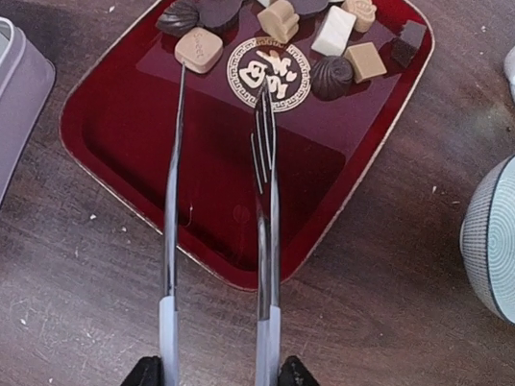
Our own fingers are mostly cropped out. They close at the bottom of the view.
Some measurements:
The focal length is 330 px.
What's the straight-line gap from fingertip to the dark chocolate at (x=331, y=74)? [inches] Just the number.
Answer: 6.7
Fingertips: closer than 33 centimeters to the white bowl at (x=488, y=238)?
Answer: yes
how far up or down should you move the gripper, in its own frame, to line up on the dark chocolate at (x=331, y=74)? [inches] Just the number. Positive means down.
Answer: -3.3
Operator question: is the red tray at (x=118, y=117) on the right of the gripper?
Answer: no
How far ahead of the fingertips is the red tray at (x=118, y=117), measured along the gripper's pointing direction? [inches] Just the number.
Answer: 5.3
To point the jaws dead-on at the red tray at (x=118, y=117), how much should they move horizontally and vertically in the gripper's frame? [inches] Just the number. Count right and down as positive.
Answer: [-2.4, -2.1]
